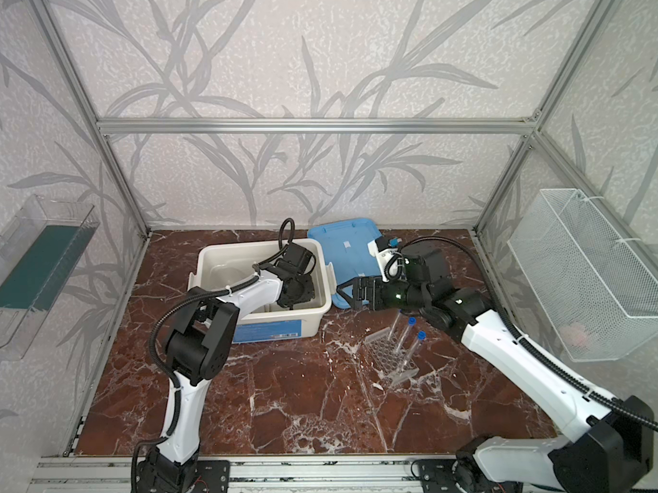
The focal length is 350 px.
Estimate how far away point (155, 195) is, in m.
1.168
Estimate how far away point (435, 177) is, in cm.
113.4
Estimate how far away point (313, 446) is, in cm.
79.9
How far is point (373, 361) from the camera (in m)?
0.926
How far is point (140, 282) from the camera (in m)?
1.098
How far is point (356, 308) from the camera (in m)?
0.695
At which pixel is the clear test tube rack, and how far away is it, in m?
(389, 359), 0.909 m
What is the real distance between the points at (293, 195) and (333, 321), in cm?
44.2
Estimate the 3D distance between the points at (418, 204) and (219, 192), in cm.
67.6
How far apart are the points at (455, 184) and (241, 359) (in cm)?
86.6
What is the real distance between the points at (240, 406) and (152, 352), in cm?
40.8
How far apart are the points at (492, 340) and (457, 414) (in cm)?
44.1
